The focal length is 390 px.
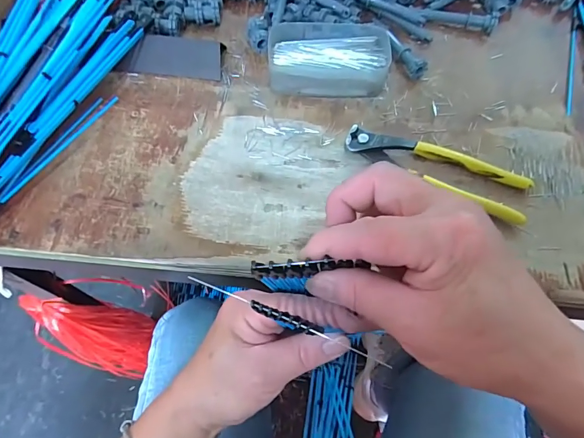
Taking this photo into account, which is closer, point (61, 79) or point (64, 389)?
point (61, 79)

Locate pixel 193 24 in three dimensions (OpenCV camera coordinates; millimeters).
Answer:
(-112, -220, 444)

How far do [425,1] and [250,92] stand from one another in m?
0.253

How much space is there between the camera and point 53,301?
510 mm

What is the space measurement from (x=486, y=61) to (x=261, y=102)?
0.256m

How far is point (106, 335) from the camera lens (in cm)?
57.4

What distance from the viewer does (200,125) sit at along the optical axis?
38.2cm

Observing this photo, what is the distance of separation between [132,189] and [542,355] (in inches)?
12.50

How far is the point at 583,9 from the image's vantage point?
472 millimetres

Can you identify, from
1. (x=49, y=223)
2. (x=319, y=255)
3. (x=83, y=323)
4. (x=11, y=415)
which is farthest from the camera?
(x=11, y=415)

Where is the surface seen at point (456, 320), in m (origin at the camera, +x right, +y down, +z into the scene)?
(0.063, 0.039, 0.150)

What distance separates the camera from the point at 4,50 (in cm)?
32.0

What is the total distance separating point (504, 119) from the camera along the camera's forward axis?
39.8 cm

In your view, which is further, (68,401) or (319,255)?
(68,401)

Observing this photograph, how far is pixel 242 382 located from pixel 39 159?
10.71 inches

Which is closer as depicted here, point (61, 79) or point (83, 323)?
point (61, 79)

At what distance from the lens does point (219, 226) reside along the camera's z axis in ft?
1.092

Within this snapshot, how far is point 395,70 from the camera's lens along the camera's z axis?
1.383 feet

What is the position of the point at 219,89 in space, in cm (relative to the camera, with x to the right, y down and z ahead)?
(-7.4, -13.3, 40.4)

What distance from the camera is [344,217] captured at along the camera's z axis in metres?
0.187

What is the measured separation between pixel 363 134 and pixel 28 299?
46.9 cm

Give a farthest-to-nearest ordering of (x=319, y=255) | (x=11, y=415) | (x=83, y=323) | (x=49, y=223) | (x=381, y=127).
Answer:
(x=11, y=415) → (x=83, y=323) → (x=381, y=127) → (x=49, y=223) → (x=319, y=255)

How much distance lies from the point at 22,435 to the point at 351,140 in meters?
1.118
